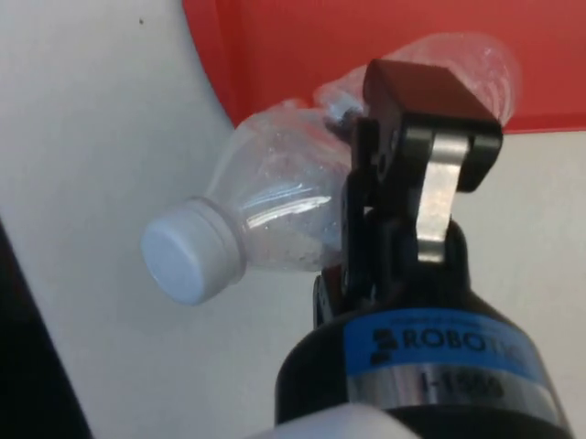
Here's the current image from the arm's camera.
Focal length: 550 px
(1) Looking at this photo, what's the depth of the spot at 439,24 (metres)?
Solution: Around 0.399 m.
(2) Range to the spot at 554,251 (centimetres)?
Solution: Estimated at 50.3 cm.
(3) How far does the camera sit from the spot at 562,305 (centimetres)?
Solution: 53.5 cm or so.
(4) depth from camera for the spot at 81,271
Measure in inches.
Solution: The camera is 21.0 in from the spot at 81,271.
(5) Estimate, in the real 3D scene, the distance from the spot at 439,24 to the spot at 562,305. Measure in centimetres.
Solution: Estimated: 29.8 cm.
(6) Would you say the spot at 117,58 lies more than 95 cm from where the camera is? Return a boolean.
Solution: False
